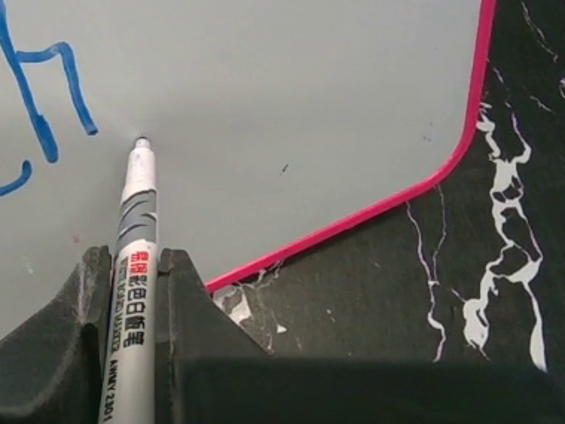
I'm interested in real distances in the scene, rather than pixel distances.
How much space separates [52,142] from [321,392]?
0.158m

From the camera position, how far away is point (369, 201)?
265 mm

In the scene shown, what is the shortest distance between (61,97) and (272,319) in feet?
0.462

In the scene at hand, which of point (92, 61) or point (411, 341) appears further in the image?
point (411, 341)

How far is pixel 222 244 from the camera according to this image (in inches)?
9.24

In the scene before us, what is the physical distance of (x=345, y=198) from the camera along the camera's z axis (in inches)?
10.10

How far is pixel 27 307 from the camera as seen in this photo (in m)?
0.203

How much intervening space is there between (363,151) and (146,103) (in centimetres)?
9.3

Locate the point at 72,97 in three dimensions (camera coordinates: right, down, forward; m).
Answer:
(-0.058, -0.032, 0.170)

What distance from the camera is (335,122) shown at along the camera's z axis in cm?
23.0

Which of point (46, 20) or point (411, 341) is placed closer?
point (46, 20)

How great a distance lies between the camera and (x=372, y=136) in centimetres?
24.5

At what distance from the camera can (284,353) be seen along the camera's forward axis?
27.1 cm

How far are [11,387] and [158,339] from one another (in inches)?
1.00

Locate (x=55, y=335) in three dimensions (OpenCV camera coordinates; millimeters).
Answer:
(-32, 18, 88)

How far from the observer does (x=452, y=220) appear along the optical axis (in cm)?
30.7

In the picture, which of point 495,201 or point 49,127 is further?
point 495,201
